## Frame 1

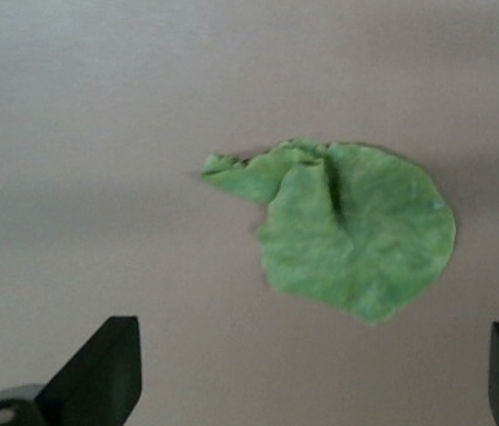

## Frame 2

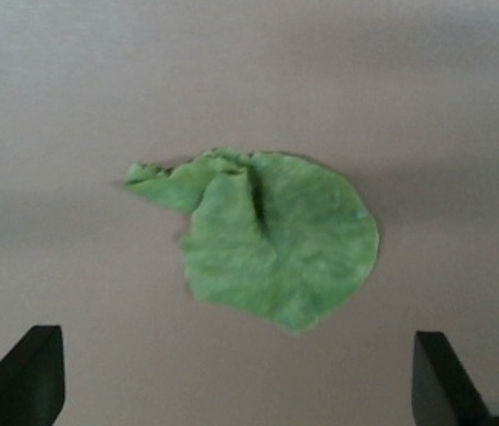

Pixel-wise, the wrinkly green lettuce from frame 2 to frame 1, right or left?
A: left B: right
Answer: B
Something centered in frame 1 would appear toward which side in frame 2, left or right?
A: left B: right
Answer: A
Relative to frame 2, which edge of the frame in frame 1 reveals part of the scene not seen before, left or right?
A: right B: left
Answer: B
